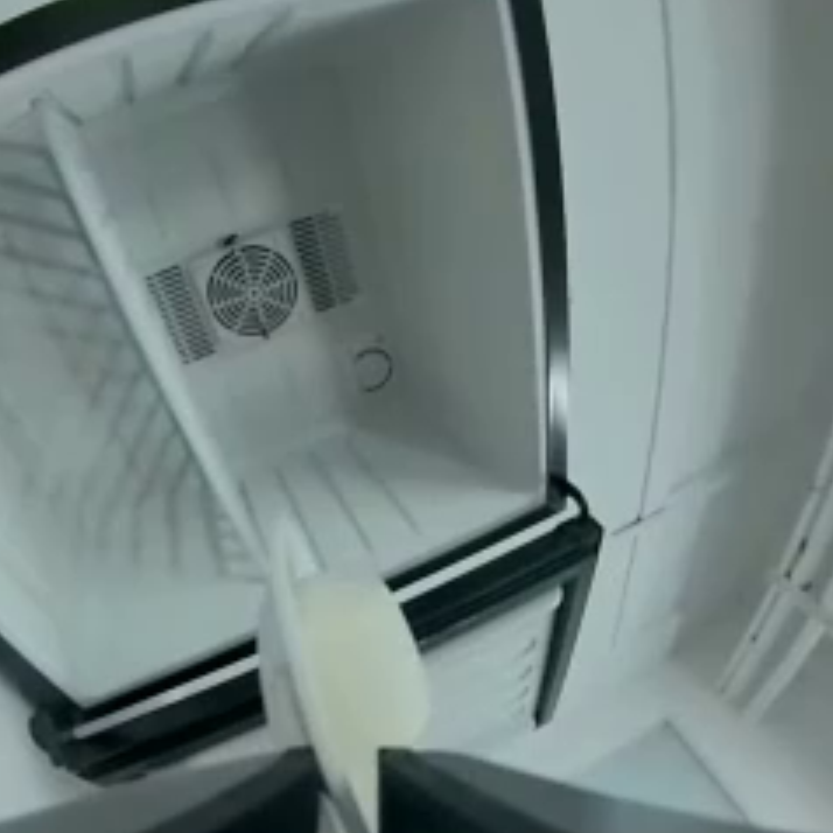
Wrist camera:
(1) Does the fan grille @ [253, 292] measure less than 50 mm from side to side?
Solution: no
